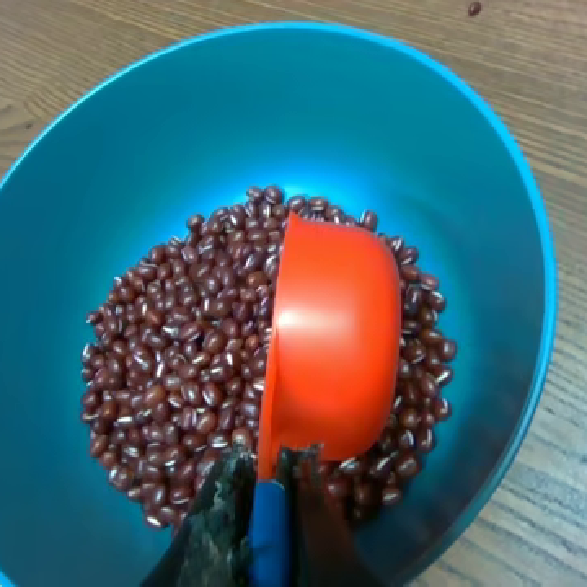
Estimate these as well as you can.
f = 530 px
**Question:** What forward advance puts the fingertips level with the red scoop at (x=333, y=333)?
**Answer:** Estimated 2.7 cm.

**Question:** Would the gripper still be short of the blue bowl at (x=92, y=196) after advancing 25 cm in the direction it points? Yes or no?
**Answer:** no

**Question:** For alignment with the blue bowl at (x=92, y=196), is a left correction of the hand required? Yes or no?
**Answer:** yes

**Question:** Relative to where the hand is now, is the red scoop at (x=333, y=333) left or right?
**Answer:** Right for the red scoop at (x=333, y=333).

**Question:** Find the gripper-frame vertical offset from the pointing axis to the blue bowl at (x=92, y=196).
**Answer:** It's 2.2 cm up.

